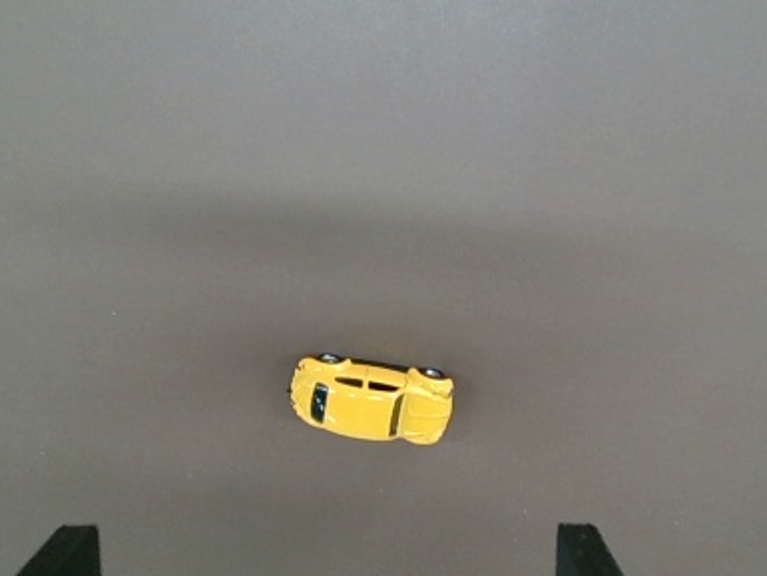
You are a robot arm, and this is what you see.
1. I need the distance between the fingertips and the car at column 369, row 399.
Options: 52.2 inches | 25.7 inches | 12.6 inches | 6.2 inches
12.6 inches
